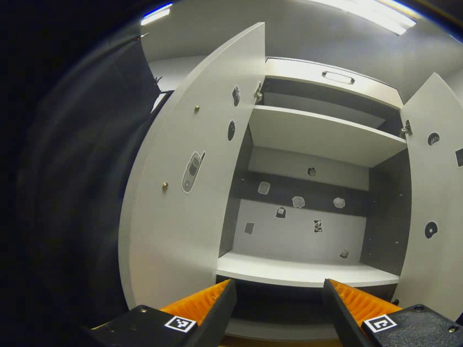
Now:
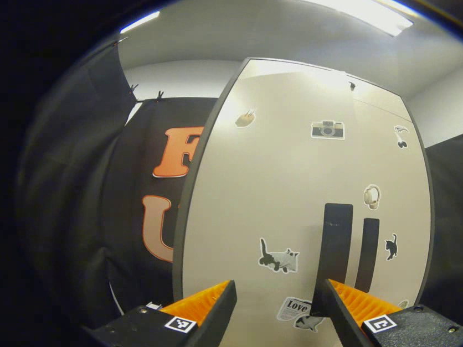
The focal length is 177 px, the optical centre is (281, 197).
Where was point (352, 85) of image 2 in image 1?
[352, 80]
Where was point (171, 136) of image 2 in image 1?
hidden
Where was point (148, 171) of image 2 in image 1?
hidden
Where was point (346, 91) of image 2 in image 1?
[345, 86]
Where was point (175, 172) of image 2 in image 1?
hidden
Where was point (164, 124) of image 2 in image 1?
hidden
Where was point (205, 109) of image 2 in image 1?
hidden
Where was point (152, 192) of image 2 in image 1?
hidden
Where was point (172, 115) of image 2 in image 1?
hidden
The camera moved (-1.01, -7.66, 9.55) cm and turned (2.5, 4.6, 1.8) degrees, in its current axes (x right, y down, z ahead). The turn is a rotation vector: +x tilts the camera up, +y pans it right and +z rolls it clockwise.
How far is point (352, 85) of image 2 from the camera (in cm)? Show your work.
Same point in image 1: (352, 80)
Lens distortion: too large to triangulate
Depth ≈ 37.9 cm
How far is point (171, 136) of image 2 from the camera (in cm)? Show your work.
Same point in image 1: hidden, so can't triangulate
Depth ≈ 70.2 cm
